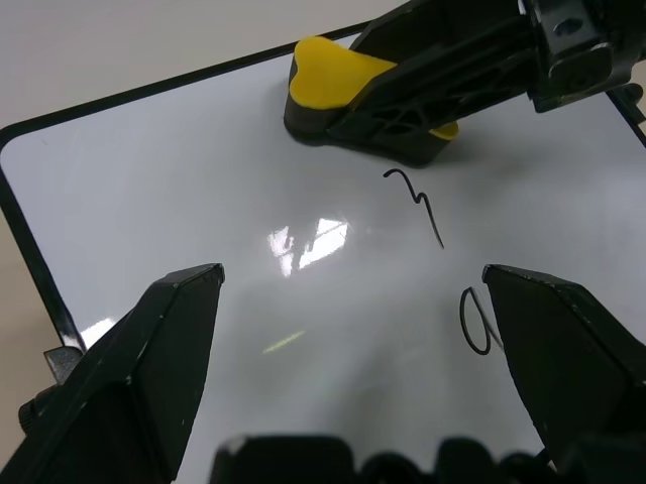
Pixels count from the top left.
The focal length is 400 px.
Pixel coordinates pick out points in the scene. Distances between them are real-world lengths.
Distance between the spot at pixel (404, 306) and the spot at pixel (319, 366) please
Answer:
Estimated: 4.1 centimetres.
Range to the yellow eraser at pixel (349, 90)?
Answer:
15.3 centimetres, roughly.
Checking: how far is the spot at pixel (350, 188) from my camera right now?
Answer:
Around 16.9 centimetres.
